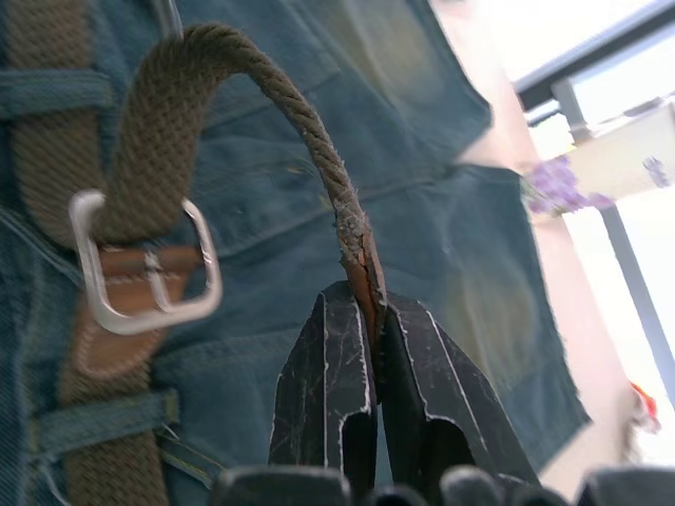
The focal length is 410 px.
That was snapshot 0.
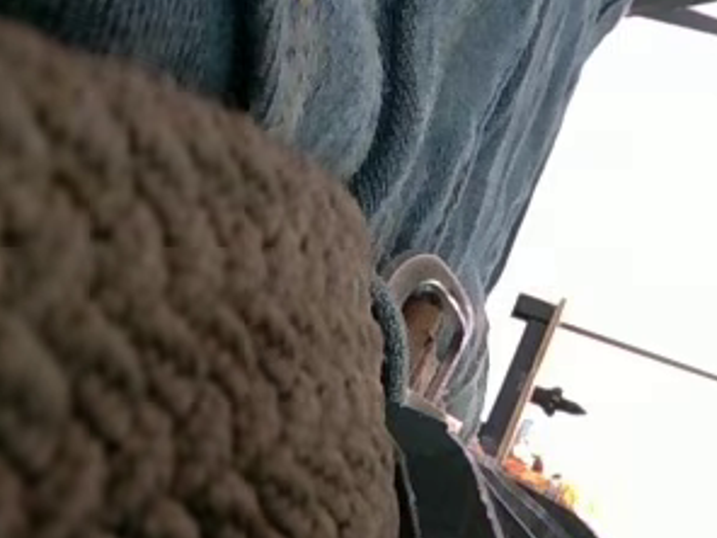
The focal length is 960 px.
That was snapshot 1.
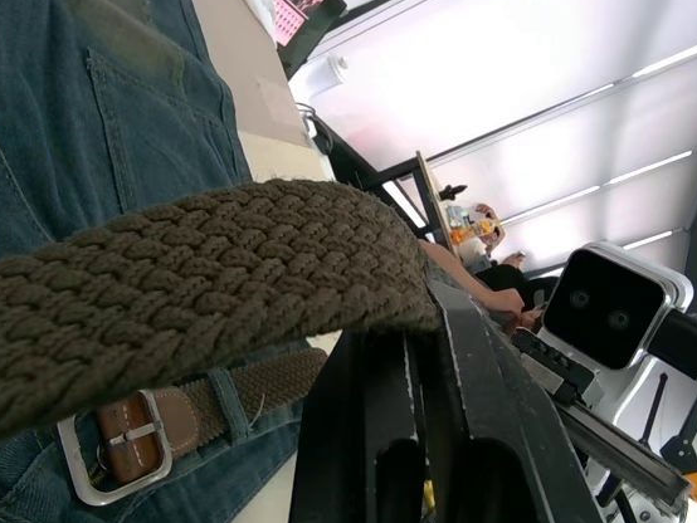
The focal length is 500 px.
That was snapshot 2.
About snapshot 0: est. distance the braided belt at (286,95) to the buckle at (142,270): 3.3 inches
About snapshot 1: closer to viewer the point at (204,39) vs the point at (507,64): The point at (204,39)
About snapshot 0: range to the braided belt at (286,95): 3.3 inches
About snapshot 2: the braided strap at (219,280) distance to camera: 2.5 inches
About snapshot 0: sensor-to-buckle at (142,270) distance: 5.3 inches
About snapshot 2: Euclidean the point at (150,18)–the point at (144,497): 13.4 inches
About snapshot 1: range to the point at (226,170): 2.4 inches
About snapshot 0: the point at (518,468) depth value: 2.2 inches
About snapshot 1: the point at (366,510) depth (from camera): 2.5 inches
